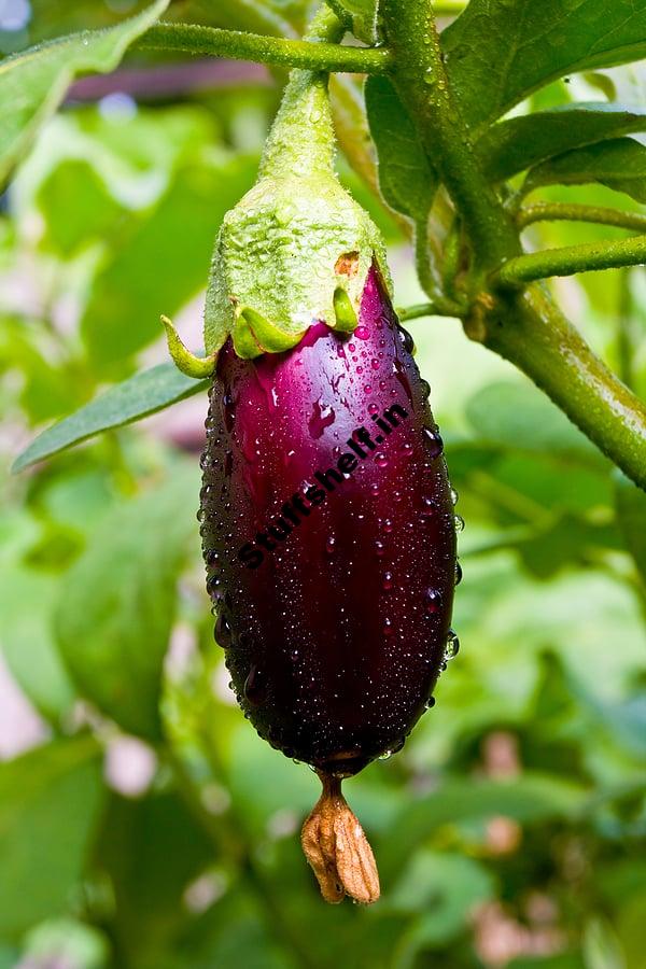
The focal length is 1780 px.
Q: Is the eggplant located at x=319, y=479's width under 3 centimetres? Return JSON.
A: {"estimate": false}
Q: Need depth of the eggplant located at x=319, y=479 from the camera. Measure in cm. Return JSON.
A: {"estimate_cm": 31}
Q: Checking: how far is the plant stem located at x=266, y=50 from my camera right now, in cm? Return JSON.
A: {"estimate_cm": 31}
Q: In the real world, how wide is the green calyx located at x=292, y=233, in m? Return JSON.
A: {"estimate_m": 0.03}
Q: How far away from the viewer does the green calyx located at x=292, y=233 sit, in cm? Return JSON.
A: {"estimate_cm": 32}
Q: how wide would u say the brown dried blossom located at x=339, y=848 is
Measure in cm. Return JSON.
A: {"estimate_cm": 1}
